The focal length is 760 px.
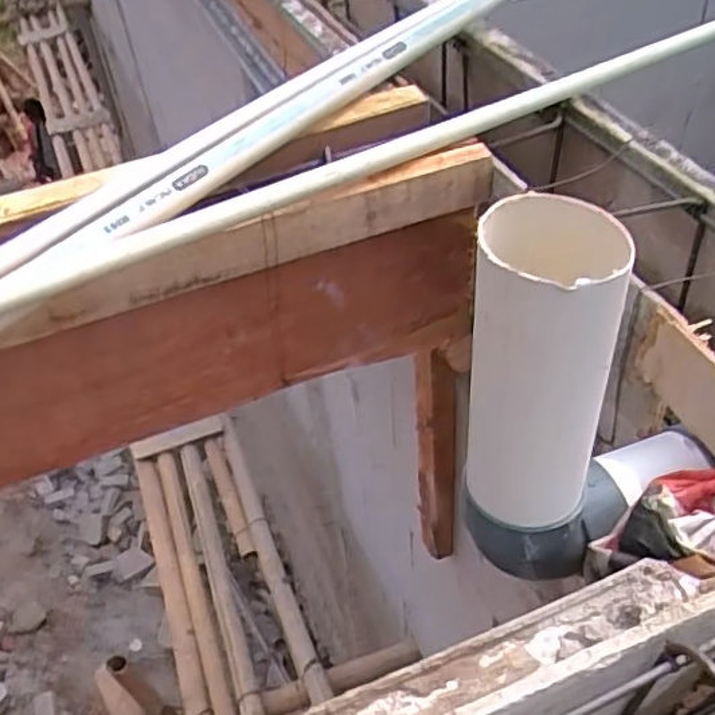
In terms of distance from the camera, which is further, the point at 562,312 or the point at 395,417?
the point at 395,417

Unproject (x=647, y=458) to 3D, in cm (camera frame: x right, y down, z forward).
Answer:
(21.7, 7.6, 56.8)

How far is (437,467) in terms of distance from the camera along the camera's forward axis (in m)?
1.177

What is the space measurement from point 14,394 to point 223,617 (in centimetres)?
158.1

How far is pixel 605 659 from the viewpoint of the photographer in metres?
0.416

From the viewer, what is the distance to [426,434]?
114.4cm

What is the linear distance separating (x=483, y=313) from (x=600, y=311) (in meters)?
0.059

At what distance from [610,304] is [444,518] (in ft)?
3.070

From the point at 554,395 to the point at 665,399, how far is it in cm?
21.0

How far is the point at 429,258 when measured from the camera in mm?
821

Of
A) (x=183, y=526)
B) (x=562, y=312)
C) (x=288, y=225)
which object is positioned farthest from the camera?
(x=183, y=526)

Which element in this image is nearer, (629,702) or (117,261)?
(629,702)

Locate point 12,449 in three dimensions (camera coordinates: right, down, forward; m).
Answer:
(-0.351, 0.094, 0.772)

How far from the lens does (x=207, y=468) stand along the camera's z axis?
2590 mm

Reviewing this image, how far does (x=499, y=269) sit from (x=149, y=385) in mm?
522

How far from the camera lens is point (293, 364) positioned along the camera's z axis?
0.857 meters

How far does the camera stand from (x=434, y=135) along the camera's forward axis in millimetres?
734

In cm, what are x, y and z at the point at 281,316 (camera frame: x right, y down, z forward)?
(-8.0, -4.3, 79.9)

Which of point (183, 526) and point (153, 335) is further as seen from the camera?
point (183, 526)

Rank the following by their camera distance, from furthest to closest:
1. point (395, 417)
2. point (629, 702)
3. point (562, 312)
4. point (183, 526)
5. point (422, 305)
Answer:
point (183, 526) > point (395, 417) > point (422, 305) > point (629, 702) > point (562, 312)

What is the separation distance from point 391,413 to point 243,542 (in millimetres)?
913

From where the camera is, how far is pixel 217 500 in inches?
97.11

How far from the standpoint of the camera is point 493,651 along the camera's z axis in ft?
1.442
